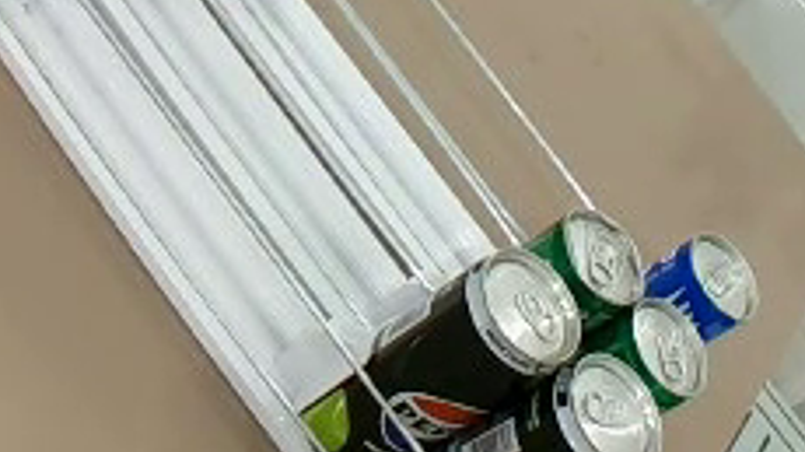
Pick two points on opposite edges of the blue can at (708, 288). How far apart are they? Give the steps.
Physical size ~ 4.9 cm
Edge pixels: (672, 253), (739, 319)
Size in pixels = sqrt((739 - 672)**2 + (319 - 253)**2) = 94 px
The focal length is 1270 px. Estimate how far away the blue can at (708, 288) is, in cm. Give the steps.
Distance from the camera = focal length * physical size / size in pixels = 1270 * 4.9 / 94 = 66.2 cm
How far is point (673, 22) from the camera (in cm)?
110.3
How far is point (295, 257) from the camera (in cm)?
64.4
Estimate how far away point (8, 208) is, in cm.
55.1
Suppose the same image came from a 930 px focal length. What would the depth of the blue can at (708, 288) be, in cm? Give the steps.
Distance from the camera = focal length * physical size / size in pixels = 930 * 4.9 / 94 = 48.5 cm
